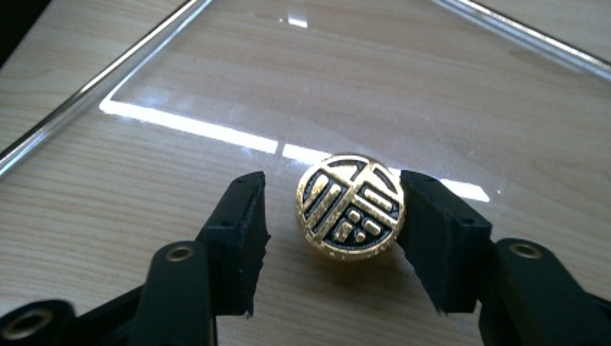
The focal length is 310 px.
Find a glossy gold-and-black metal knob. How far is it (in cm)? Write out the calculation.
Position in the image: (350, 206)
Endpoints: (297, 207), (404, 207)
Size in pixels = 404 − 297 = 107 px
Physical size ≈ 2.8 cm
Depth = focal length × physical size / size in pixels = 310 × 2.8 / 107 = 8.1 cm
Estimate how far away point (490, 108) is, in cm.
13.8
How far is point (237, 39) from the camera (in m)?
0.156
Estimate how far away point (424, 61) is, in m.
0.149
